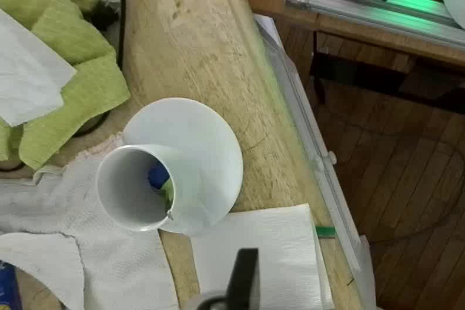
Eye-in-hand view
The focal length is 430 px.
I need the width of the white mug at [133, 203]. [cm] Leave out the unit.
12.3
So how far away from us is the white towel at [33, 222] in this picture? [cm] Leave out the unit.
56.9
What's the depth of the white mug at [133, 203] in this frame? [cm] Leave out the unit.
50.1
